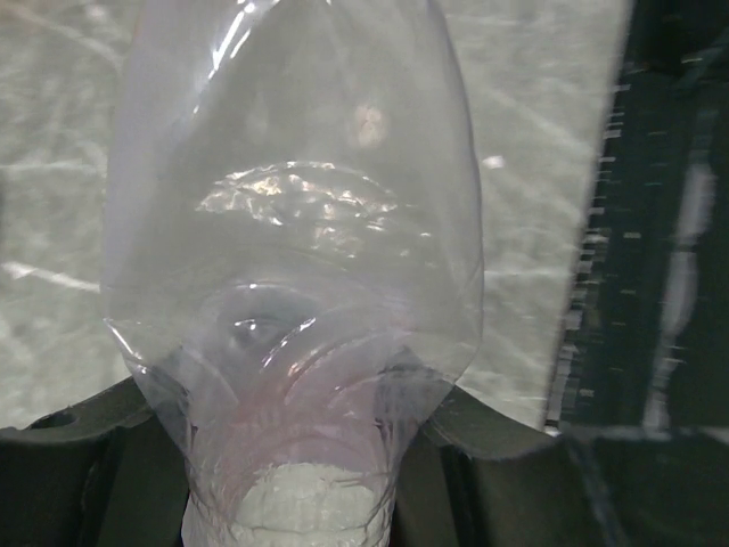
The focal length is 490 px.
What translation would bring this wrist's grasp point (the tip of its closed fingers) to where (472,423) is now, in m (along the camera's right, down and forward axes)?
(0.035, 0.005, -0.070)

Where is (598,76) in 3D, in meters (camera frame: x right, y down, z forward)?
(0.180, -0.152, 0.394)

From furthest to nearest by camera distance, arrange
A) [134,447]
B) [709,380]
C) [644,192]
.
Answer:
1. [644,192]
2. [709,380]
3. [134,447]

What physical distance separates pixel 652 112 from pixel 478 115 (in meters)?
0.127

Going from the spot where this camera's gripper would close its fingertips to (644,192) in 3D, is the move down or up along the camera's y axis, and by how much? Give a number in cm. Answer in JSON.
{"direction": "up", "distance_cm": 7.8}

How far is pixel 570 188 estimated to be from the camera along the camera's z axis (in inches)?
14.95

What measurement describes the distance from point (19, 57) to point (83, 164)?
0.124 m

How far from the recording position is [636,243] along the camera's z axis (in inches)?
14.57

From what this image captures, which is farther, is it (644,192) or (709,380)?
(644,192)

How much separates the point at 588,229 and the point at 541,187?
4.5 centimetres

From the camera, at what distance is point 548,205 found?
0.378 m

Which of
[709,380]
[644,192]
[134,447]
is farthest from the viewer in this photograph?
[644,192]

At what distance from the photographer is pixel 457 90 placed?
40.4 centimetres

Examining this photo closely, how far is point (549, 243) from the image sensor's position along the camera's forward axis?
1.224 ft

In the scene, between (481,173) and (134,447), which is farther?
(481,173)

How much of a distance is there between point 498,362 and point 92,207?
338 mm

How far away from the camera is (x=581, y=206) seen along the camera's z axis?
0.377 meters

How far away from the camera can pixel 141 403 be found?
0.081m

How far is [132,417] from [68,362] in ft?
1.147

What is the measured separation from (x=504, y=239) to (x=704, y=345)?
0.152m

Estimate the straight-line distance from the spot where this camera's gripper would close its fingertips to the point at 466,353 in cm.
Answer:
24.4

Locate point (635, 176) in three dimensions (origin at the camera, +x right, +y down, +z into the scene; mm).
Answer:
(198, -72, 378)

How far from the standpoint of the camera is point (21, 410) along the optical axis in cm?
35.6

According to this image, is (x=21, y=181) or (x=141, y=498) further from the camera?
(x=21, y=181)

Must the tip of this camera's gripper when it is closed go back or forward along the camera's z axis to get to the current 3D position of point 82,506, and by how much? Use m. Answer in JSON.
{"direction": "back", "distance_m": 0.094}

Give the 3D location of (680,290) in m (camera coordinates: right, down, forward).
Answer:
(0.221, 0.012, 0.363)

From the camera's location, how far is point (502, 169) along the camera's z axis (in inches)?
15.08
